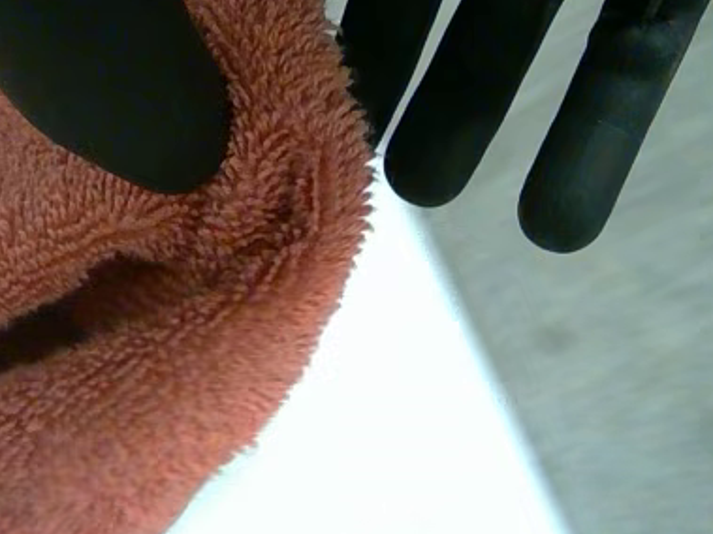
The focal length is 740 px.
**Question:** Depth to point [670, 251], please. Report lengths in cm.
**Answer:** roughly 62.6 centimetres

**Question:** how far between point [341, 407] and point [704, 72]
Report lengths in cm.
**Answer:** roughly 40.1 centimetres

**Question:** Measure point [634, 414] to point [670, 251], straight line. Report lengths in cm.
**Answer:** roughly 14.3 centimetres

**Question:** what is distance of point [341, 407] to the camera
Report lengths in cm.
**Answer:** roughly 50.4 centimetres

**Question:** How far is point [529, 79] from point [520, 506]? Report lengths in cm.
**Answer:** roughly 37.7 centimetres

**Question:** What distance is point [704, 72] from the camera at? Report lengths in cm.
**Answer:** roughly 60.5 centimetres

